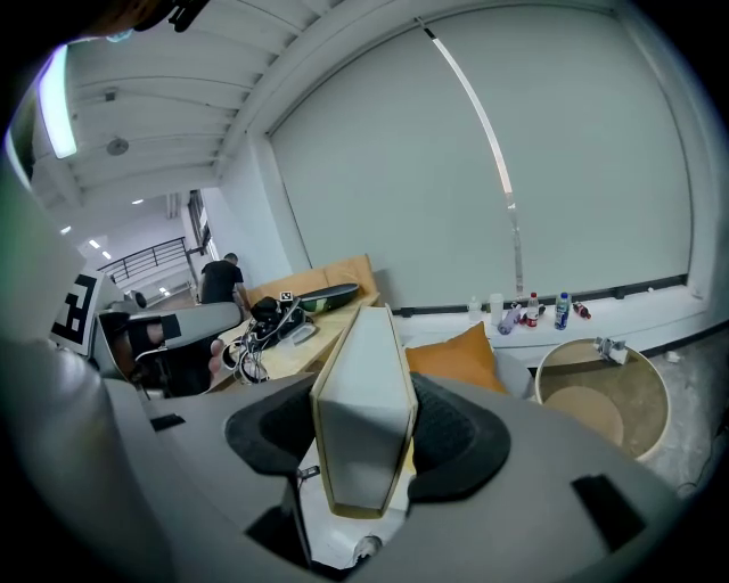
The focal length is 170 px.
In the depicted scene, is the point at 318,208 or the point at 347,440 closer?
the point at 347,440

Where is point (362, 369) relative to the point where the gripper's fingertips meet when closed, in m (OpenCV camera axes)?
(0.004, -0.009, -0.013)

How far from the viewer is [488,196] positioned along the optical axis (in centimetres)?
80.8

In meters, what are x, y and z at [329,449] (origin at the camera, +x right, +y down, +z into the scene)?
(-0.021, 0.085, 0.073)

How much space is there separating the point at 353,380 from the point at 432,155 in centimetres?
124.3

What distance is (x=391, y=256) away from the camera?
1.29 m

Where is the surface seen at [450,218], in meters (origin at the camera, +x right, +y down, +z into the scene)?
(0.510, -0.465, 0.970)

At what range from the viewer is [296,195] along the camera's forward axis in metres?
1.52

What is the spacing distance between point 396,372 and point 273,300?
91.5 centimetres

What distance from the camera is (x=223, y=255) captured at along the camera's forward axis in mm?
2669

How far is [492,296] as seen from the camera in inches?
36.62

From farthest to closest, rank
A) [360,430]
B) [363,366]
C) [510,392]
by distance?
[510,392], [363,366], [360,430]

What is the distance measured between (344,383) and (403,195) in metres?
1.22

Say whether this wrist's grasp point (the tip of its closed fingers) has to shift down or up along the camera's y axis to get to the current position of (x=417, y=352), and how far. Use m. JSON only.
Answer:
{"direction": "down", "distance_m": 0.224}

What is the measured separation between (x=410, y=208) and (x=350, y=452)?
1224 mm

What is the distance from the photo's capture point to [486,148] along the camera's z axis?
693mm

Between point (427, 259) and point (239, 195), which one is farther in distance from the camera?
point (239, 195)

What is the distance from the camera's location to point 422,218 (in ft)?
3.48

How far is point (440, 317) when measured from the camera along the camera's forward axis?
127.9 cm

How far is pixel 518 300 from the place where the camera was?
926 mm

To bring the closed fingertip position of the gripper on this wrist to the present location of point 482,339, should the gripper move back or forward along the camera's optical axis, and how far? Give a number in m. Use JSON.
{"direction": "forward", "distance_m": 0.523}

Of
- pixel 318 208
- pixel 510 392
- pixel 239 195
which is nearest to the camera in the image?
pixel 510 392

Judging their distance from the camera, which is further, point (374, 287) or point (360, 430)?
point (374, 287)

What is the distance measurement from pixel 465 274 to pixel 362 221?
847 mm

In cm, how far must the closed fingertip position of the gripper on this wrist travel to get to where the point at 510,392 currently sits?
74.1

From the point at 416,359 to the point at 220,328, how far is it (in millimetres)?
748

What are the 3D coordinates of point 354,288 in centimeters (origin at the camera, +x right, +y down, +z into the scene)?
(-9.0, -2.4, 110.5)
